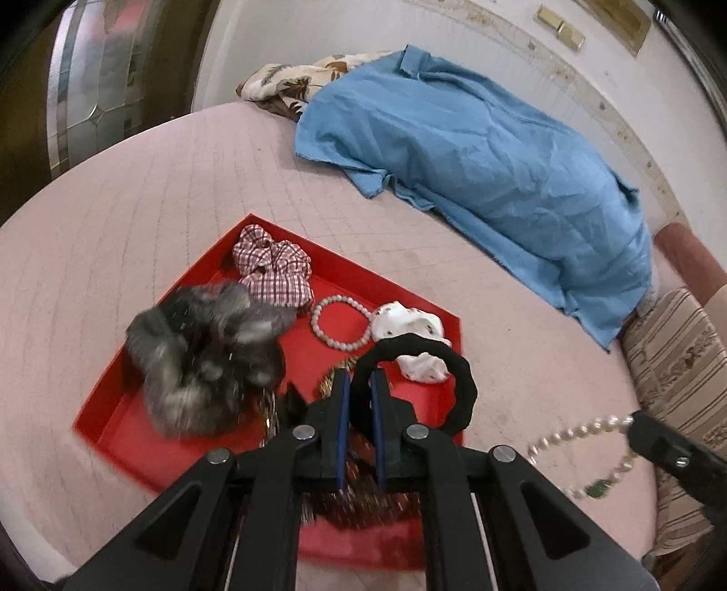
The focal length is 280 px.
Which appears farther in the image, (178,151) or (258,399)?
(178,151)

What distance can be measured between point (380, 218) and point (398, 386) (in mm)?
272

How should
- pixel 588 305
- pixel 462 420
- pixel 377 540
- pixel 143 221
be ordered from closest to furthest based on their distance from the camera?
pixel 462 420, pixel 377 540, pixel 143 221, pixel 588 305

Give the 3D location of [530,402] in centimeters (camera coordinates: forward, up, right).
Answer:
(29.3, -12.5, 21.5)

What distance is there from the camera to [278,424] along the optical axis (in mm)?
142

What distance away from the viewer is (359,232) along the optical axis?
1.188 ft

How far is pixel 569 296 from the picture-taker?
55.2cm

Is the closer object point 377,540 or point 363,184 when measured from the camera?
point 377,540

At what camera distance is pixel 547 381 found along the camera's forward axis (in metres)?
0.337

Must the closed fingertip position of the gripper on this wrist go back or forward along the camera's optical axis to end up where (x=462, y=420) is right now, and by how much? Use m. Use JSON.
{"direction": "back", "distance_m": 0.019}

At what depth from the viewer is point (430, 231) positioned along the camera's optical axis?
45.9cm

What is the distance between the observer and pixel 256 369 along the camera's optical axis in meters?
0.151

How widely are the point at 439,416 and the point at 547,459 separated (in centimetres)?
18.4

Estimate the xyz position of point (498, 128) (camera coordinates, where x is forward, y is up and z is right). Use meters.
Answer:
(0.498, 0.409, 0.320)

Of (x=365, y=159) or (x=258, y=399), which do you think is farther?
(x=365, y=159)

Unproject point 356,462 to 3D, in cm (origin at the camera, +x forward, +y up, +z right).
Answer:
(12.2, -7.8, -0.2)

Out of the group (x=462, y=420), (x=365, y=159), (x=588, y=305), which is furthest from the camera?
(x=588, y=305)

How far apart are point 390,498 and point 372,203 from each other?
411mm

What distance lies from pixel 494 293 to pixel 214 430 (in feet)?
1.389

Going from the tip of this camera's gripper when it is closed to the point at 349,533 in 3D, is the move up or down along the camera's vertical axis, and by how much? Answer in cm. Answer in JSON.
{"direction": "down", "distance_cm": 11.3}

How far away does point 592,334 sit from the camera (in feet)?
1.733

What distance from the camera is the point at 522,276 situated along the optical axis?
1.681 feet

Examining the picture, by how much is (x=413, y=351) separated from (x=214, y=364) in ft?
0.345

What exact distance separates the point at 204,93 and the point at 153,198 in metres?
0.856

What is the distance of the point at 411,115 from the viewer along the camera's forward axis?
47.2 cm

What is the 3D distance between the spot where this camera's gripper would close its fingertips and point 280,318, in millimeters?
60

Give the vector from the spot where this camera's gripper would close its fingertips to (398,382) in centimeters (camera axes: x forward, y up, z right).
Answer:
(10.1, -3.2, 3.2)
